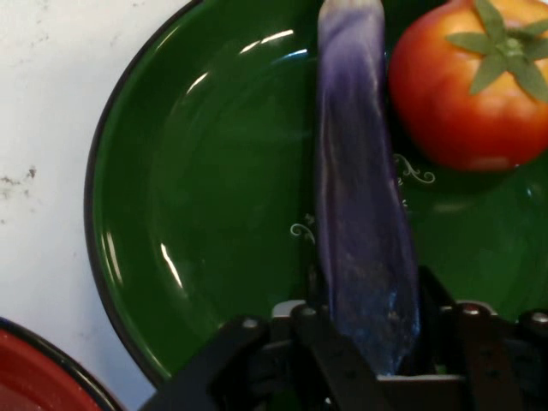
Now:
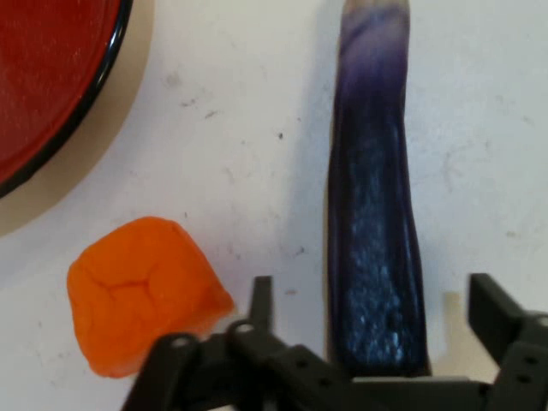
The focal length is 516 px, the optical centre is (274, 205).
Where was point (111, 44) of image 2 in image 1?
out of view
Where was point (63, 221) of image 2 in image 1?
out of view
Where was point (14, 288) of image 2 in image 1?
out of view
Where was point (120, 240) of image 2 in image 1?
out of view
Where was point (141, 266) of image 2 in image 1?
out of view
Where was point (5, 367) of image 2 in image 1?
out of view
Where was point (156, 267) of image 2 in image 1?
out of view
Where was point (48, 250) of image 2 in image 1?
out of view
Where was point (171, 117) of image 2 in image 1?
out of view
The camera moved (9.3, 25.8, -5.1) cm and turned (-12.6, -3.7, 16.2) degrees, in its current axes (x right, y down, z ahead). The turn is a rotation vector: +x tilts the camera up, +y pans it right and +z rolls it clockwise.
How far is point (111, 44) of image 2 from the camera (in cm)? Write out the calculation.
In image 1: out of view, so can't triangulate
Estimated depth ≈ 22.9 cm
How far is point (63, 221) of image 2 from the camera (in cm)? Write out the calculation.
In image 1: out of view, so can't triangulate
Estimated depth ≈ 26.2 cm
